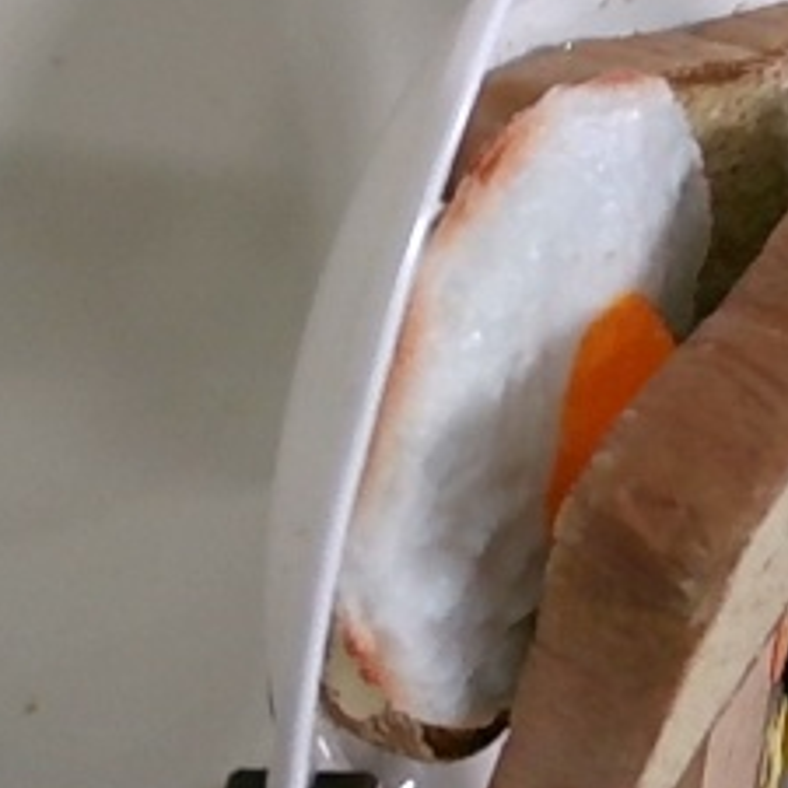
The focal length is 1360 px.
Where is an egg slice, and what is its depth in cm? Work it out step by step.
Pixel: (565, 243)
Edges: (351, 723), (652, 79)
Size in pixels = sqrt((652 - 351)^2 + (723 - 79)^2) = 711 px
True size ≈ 9.1 cm
Depth = focal length * true size / size in pixels = 1360 * 9.1 / 711 = 17.4 cm
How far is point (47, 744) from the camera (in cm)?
20.9
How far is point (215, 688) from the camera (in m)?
0.25
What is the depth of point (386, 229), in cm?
12.7
